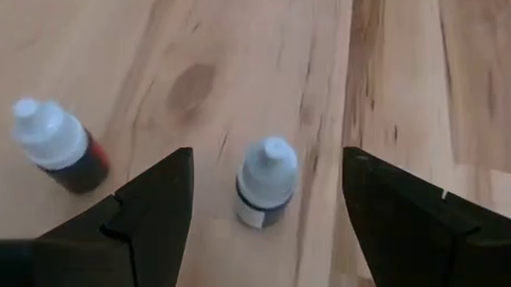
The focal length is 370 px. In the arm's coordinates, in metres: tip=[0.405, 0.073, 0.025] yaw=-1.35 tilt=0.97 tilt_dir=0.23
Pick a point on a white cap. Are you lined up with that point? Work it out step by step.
White cap: pixel (264, 181)
Going straight down, the gripper lands at: (272, 162)
Error right in the image ≈ -0.003 m
Error up in the image ≈ -0.008 m
Image right, in the arm's axes = (cos(yaw), sin(yaw)) = (cos(-1.35), sin(-1.35)) = (0.219, -0.976)
Image up, in the arm's axes = (-sin(yaw), cos(yaw)) = (0.976, 0.219)
Move = error right * image right + error up * image up = -0.003 * (0.219, -0.976) + (-0.008) * (0.976, 0.219) = (-0.008, 0.001) m
Target = tip + move = (0.405, 0.073) + (-0.008, 0.001) = (0.397, 0.074) m
Length of the move = sqrt((-0.008)^2 + 0.001^2) = 0.008 m
Lined up (within 0.02 m)? 0.008 < 0.02, so yes
